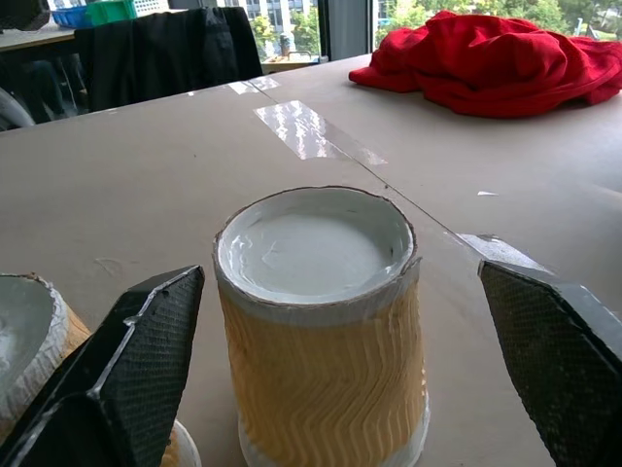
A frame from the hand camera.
1. The point at 547,55 vs the point at 483,254: is the first one farther from the camera?
Yes.
2. The point at 120,332 vs the point at 176,36: is the first one farther from the camera?
No.
3. What's the as-the-crow-flies distance from the point at 120,332 to the point at 547,55?
390 mm.
4. Would you say the point at 342,149 lies more than 200 mm from where the camera is?
Yes.
5. Find the real distance, not the image one, between the point at 176,36 and the point at 246,175.
812 mm.
